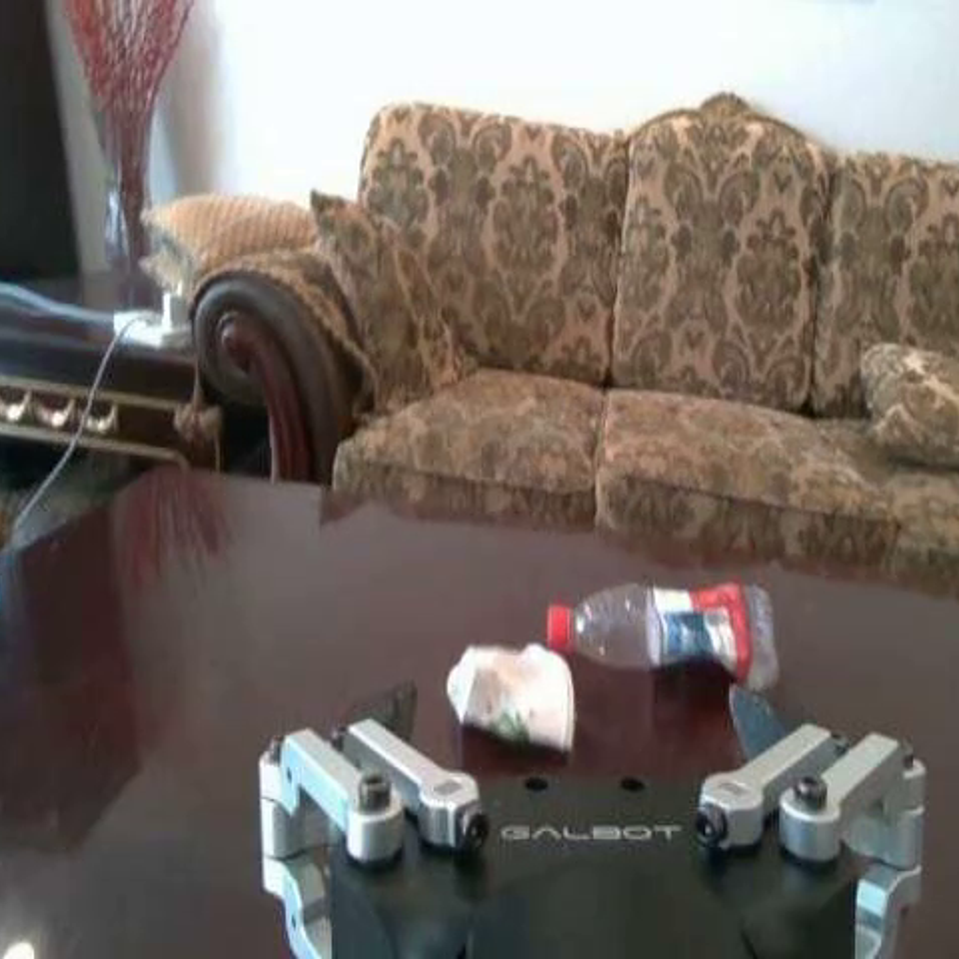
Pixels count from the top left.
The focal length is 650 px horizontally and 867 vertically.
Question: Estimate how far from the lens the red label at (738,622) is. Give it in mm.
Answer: 633

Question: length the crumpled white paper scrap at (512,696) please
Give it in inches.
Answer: 4.2

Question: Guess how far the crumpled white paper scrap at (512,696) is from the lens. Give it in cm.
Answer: 53.6

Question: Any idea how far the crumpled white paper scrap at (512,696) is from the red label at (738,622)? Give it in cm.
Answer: 23.9

